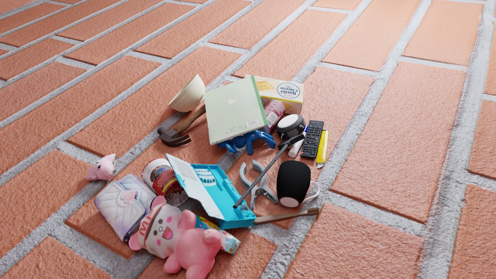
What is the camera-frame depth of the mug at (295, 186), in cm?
90.5
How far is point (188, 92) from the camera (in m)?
1.204
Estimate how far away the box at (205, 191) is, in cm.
88.1
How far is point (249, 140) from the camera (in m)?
1.027
